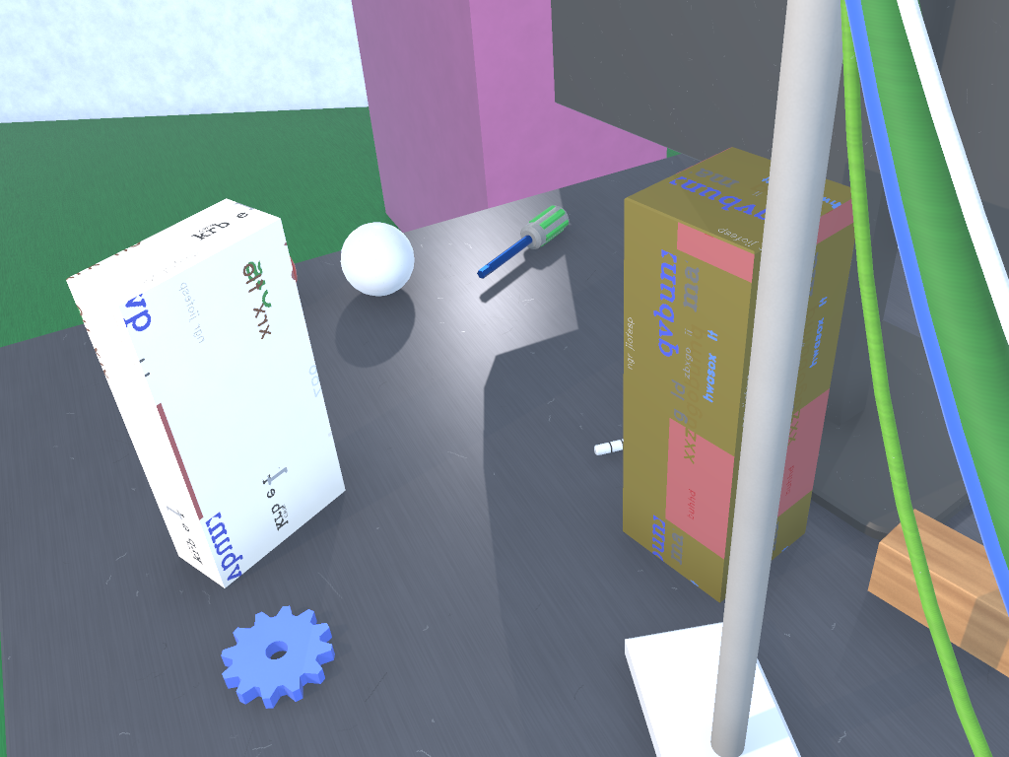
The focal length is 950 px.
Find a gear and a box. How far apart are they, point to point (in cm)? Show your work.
Gear: pixel (281, 671), depth ≈ 46.2 cm
Box: pixel (216, 382), depth ≈ 46.4 cm
Gap in the image plane ≈ 14.4 cm
Depth gap = 46.4 − 46.2 = 0.2 cm
Distance = √(gap in the image plane² + depth gap²) = √(14.4² + 0.2²) = 14.4 cm
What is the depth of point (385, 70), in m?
2.23
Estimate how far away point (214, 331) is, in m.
0.45
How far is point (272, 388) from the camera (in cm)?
49.5
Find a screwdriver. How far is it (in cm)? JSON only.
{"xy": [531, 237], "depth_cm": 77.8}
